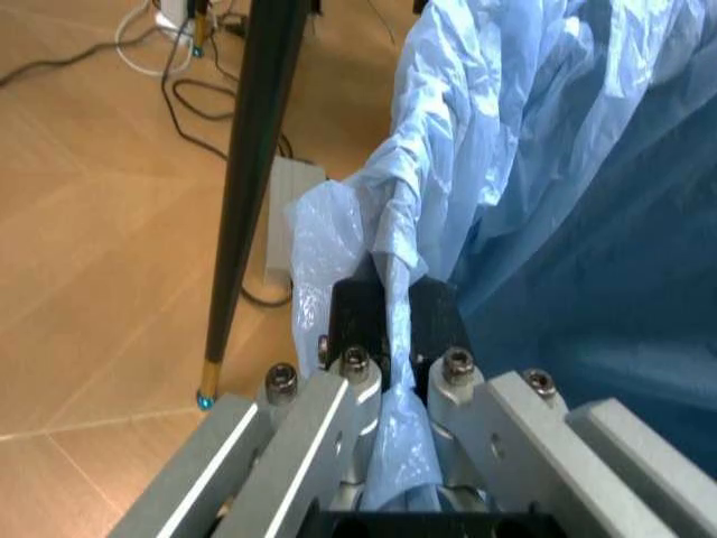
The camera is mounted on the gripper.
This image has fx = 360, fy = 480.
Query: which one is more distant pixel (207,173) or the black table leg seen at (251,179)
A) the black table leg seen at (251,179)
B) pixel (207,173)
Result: B
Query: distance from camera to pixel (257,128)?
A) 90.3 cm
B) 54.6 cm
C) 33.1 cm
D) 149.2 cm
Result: C
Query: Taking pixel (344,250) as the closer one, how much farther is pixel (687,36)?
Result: 2.0 cm.
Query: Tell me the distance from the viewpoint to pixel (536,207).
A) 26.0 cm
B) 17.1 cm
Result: B
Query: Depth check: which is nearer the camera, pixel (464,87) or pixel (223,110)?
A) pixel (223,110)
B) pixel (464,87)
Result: B
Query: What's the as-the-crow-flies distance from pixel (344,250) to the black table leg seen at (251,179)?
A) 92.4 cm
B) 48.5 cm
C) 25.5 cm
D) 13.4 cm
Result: C
